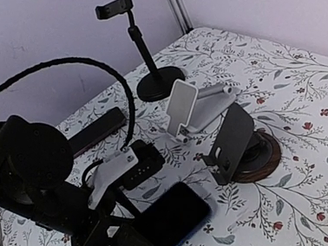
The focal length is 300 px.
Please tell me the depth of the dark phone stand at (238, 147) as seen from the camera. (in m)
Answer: I'd estimate 0.370 m.
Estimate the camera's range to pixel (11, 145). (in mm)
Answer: 211 mm or so.
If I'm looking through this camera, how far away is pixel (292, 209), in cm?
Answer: 32.7 cm.
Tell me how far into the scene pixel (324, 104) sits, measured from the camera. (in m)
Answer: Estimated at 0.426 m.
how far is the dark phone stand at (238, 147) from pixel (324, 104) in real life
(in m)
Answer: approx 0.181 m
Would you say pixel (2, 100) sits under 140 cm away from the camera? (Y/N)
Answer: Y
